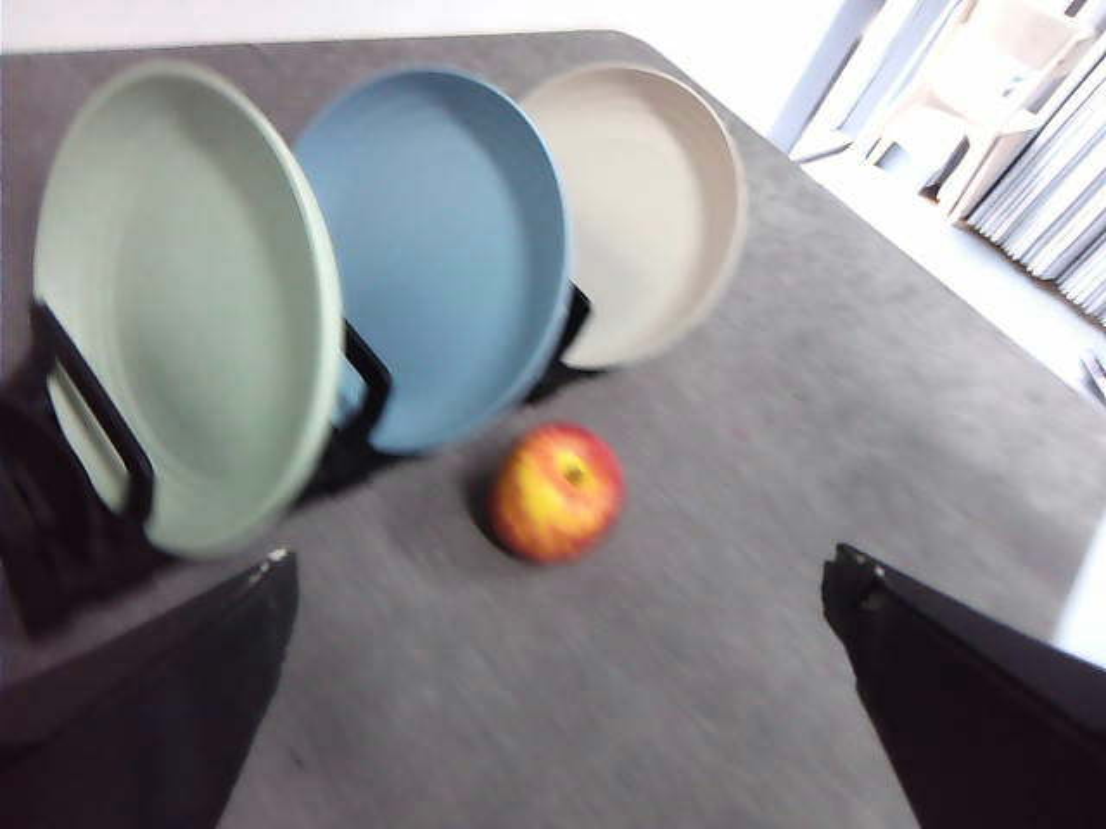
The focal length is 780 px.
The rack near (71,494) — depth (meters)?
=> 0.357 m
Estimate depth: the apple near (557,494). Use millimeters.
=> 410 mm
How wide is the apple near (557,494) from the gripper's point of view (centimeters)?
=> 6.8 cm
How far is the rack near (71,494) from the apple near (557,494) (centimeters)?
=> 22.5 cm
